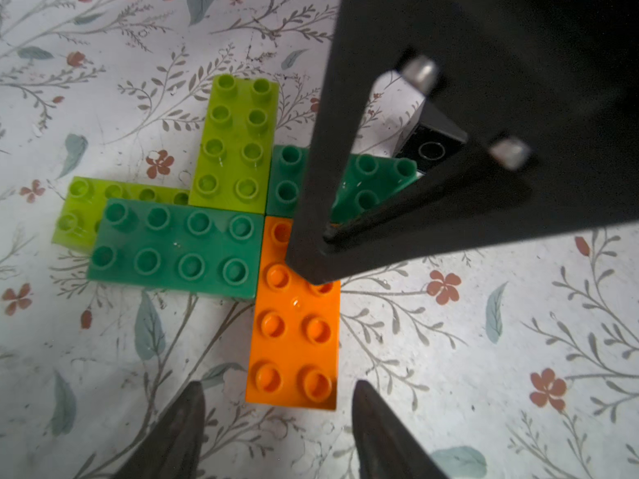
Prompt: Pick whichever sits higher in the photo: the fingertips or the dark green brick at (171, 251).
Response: the dark green brick at (171, 251)

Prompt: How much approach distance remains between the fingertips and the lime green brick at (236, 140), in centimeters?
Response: approximately 6.4 cm

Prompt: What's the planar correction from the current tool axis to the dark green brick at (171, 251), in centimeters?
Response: left 4.2 cm, up 3.6 cm

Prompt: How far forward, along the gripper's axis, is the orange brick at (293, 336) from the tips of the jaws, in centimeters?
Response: approximately 1.2 cm

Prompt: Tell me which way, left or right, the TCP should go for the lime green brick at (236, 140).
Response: left

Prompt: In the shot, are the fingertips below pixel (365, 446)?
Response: no

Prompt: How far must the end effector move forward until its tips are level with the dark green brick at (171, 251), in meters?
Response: approximately 0.030 m

